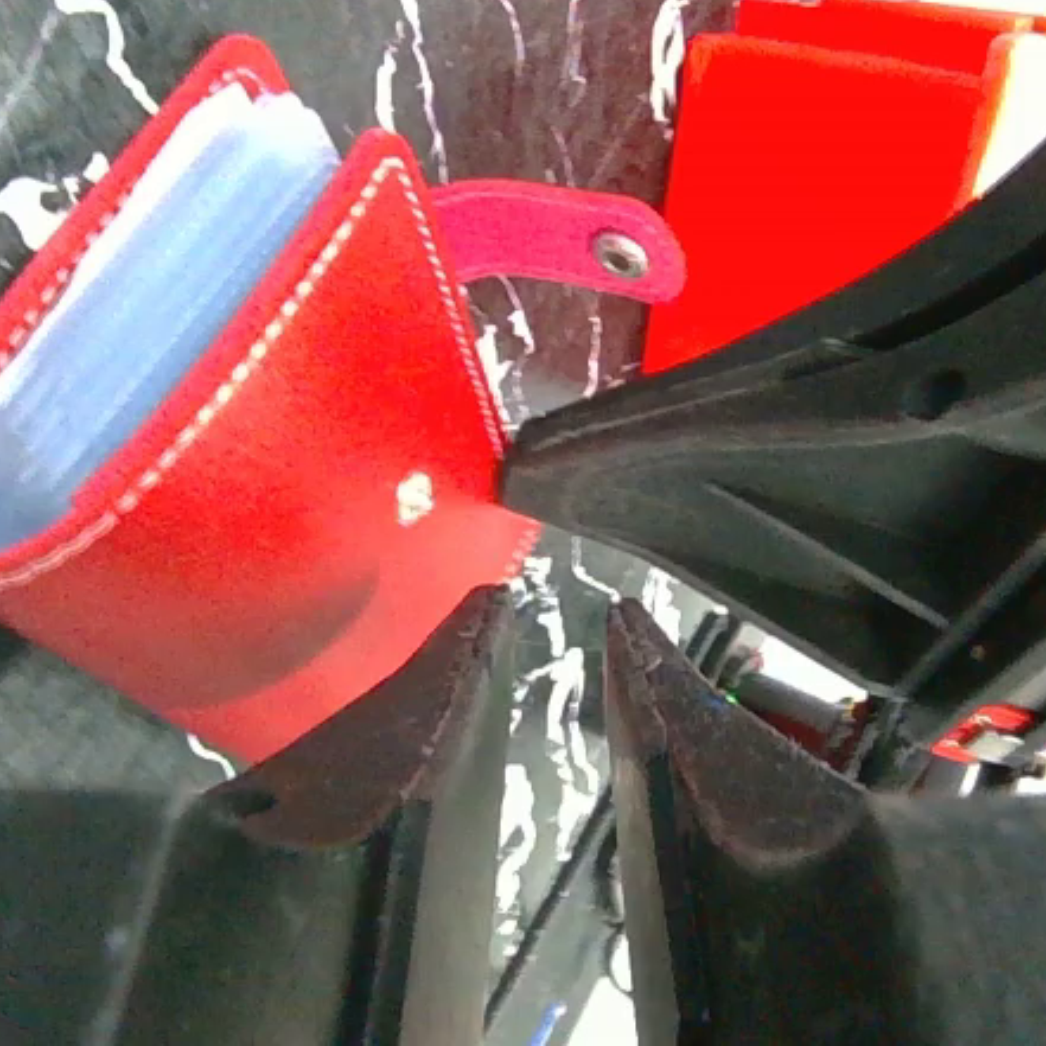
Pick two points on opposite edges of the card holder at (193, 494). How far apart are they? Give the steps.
Physical span ≈ 7.7 cm
Opposite edges: (108, 681), (414, 159)
Span in the image = sqrt((414 - 108)^2 + (681 - 159)^2) = 605 px
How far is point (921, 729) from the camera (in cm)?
17.3
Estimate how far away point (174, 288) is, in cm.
12.3
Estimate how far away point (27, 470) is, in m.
0.113
